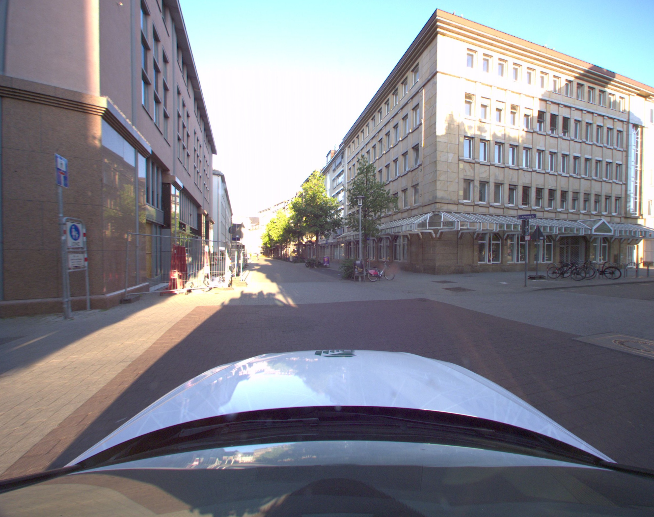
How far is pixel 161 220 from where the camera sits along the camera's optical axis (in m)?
12.3

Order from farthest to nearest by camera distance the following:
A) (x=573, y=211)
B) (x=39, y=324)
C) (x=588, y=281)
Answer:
(x=573, y=211) → (x=588, y=281) → (x=39, y=324)

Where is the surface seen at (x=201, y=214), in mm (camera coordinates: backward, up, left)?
(-22407, 3848, 11932)

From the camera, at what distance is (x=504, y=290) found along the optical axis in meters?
10.5

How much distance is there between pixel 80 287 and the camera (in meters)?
6.29

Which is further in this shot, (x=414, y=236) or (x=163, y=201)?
(x=414, y=236)

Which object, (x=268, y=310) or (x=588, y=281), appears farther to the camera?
(x=588, y=281)

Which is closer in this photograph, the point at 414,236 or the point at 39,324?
the point at 39,324

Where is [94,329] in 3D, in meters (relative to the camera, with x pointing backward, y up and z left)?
(-4.79, -1.39, 4.63)

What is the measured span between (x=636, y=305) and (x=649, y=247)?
102 feet

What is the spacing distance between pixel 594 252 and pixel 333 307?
2850cm

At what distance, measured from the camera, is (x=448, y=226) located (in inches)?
609

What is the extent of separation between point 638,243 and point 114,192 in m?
39.7

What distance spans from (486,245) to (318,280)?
13096mm

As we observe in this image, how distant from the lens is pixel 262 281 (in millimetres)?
13879

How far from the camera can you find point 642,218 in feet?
78.2

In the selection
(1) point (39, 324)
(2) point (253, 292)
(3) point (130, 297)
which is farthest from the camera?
(2) point (253, 292)

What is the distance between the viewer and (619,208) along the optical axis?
2289 cm

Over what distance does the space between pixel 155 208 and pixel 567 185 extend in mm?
29750

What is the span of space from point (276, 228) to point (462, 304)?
166ft

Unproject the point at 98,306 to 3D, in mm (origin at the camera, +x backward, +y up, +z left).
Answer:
(-6400, -1271, 6089)

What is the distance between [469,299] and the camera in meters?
8.49

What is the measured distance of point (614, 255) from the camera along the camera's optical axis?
74.2 feet
